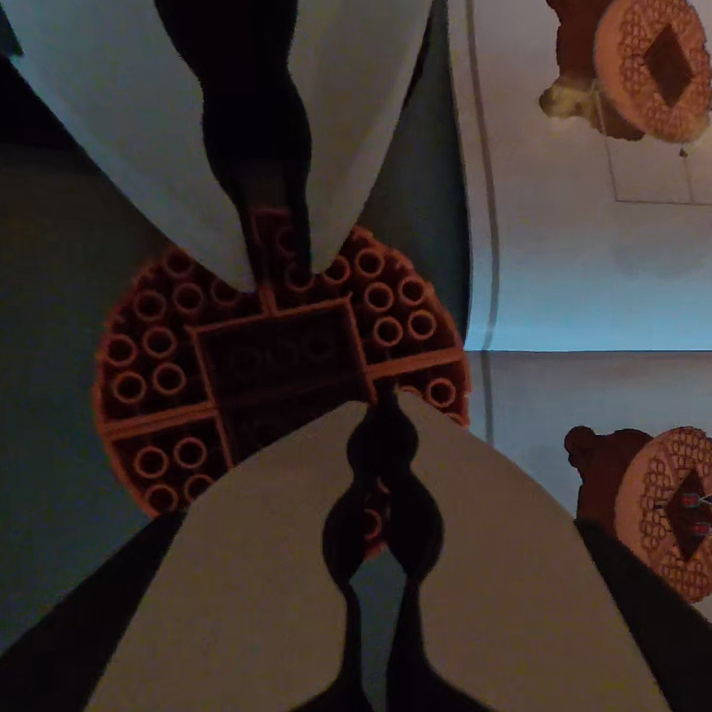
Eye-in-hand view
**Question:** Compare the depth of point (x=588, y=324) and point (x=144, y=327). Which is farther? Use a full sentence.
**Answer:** Of point (x=588, y=324) and point (x=144, y=327), the one farther from the camera is point (x=588, y=324).

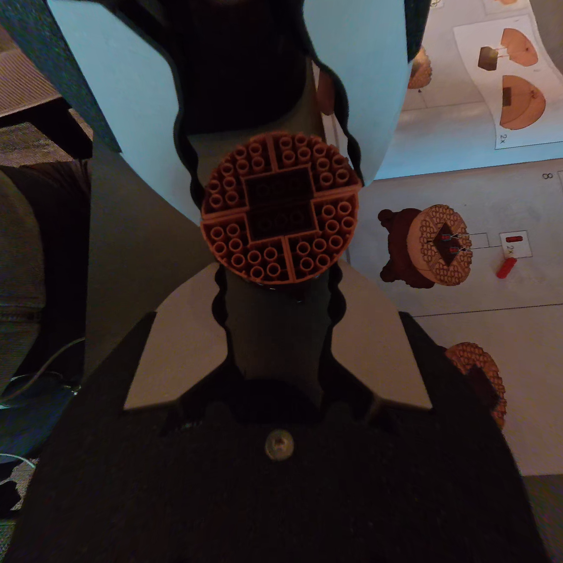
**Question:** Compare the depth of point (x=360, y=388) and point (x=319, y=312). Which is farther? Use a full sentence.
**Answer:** Of point (x=360, y=388) and point (x=319, y=312), the one farther from the camera is point (x=319, y=312).

